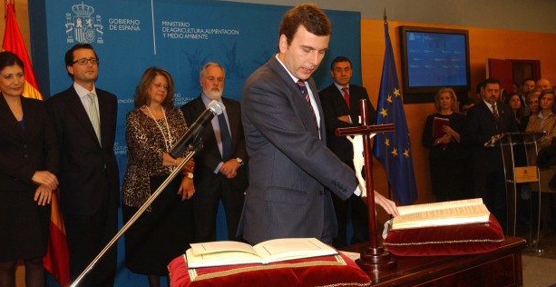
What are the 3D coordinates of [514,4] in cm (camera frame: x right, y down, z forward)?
(372, -218, 975)

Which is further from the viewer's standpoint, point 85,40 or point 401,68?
point 401,68

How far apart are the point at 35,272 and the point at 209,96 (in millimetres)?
1769

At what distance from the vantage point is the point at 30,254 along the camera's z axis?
3.82 m

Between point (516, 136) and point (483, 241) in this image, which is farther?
point (516, 136)

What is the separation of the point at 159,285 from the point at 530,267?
307cm

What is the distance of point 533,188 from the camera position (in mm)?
6169

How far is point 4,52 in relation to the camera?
393 cm

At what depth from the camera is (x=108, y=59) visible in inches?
178

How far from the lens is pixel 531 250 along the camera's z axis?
5.80m

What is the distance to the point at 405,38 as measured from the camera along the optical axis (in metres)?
7.51

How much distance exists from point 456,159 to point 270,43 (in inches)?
107

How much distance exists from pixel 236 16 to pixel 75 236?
7.31 feet

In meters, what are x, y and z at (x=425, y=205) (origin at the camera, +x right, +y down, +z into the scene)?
(0.61, 0.25, 2.54)

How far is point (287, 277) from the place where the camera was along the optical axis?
5.57ft

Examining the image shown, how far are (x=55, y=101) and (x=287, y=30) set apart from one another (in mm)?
2372

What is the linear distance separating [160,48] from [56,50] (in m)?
0.80

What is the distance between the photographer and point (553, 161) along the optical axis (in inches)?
240

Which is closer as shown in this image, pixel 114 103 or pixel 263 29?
pixel 114 103

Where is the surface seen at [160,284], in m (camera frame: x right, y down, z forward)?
(-0.88, 1.06, 4.62)

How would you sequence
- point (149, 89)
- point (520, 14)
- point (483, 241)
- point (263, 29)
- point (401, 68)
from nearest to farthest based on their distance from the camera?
point (483, 241) < point (149, 89) < point (263, 29) < point (401, 68) < point (520, 14)

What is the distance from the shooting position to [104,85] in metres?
4.50

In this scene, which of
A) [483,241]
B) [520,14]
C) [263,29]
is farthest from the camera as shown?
[520,14]
